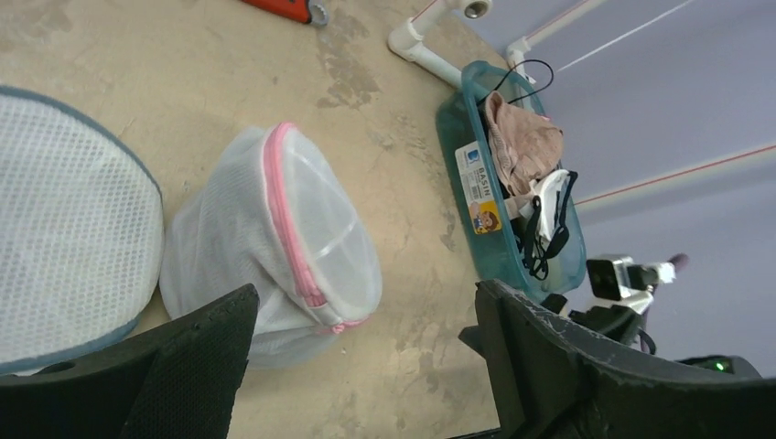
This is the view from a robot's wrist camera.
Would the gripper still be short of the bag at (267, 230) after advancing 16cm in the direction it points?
no
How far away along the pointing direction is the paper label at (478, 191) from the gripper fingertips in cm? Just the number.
31.6
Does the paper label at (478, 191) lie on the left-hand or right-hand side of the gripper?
right
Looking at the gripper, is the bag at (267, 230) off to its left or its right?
left
